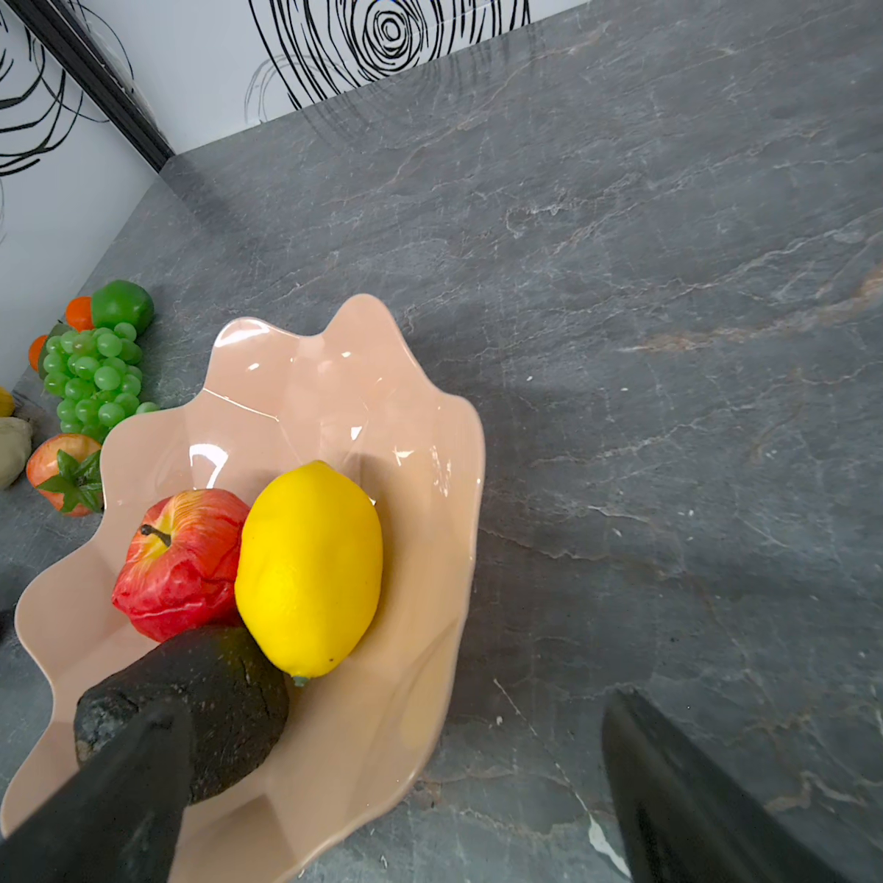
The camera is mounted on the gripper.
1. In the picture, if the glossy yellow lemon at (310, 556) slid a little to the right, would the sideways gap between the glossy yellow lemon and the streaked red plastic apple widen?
Yes.
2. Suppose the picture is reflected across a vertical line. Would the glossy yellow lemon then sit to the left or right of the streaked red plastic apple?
Left.
